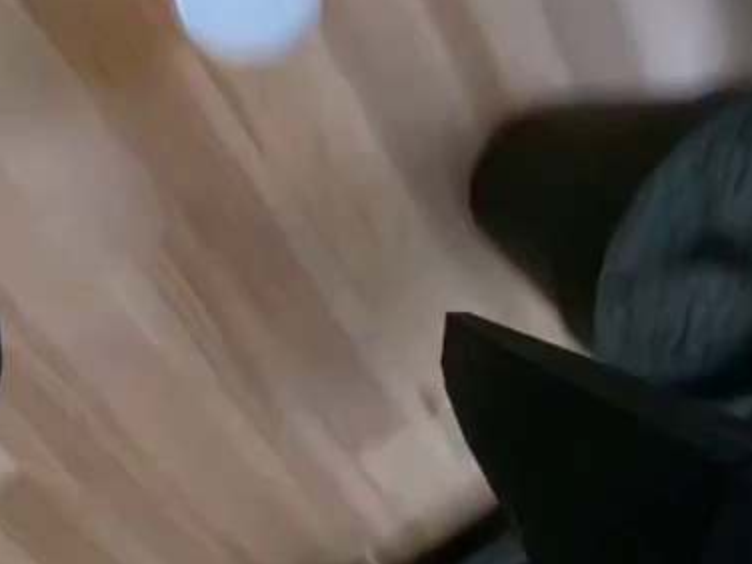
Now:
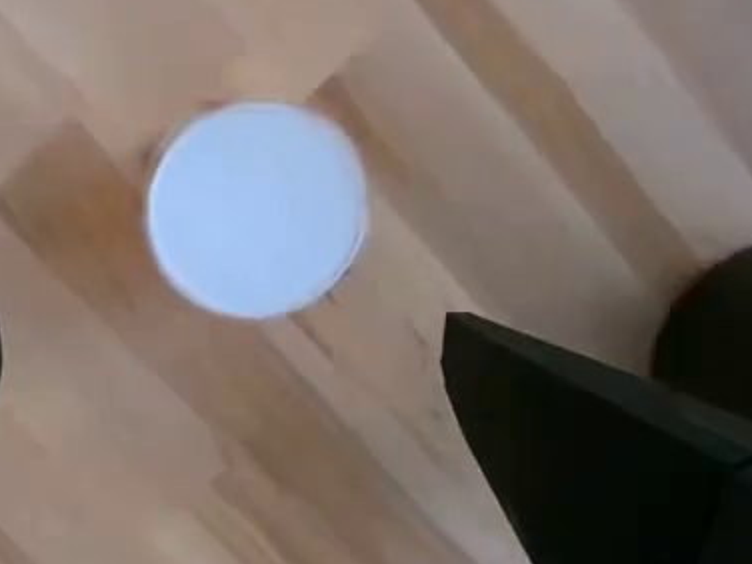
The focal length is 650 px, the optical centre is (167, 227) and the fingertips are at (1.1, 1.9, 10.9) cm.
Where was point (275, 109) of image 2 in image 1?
out of view
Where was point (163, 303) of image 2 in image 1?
[136, 86]
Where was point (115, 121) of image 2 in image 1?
out of view
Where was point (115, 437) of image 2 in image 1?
[85, 194]
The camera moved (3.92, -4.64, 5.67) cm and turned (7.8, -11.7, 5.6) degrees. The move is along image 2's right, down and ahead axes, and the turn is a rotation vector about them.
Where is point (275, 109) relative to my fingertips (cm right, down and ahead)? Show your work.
Same point in image 1: out of view, so can't triangulate
Depth ≈ 12.4 cm
Right of the camera = (x - centre x) * depth / focal length = (275 - 167) * 12.4 / 650 = 2.1 cm
Down from the camera = (y - centre y) * depth / focal length = (109 - 227) * 12.4 / 650 = -2.3 cm
From the fingertips = (right, down, depth) - fingertips = (2.1, -2.3, 12.4) - (1.1, 1.9, 10.9) = (1.0, -4.2, 1.5) cm
If I closed now, would that point be between the fingertips? no
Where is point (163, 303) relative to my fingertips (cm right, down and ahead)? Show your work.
Same point in image 1: (136, 86)
Lens distortion: small
Corrected for the turn = (136, 86) rotated by (-7.8, 11.7, -5.6) degrees = (260, 173)
Disparity in y = 173 - 303 = -130 px
Pixels from centre = 173 - 227 = -54 px
Depth = (focal length * move down - pixels from centre * move ahead) / disparity = (650 * (-4.64) - (-54) * 5.67) / (-130) = (-3016 - (-306.18)) / (-130) = -2709.82 / (-130) = 20.8 cm
Right of the camera = (x - centre x) * depth / focal length = (163 - 167) * 20.8 / 650 = -0.1 cm
Down from the camera = (y - centre y) * depth / focal length = (303 - 227) * 20.8 / 650 = 2.4 cm
From the fingertips = (right, down, depth) - fingertips = (-0.1, 2.4, 20.8) - (1.1, 1.9, 10.9) = (-1.2, 0.5, 9.9) cm
If I closed now, would that point be between the fingertips? no
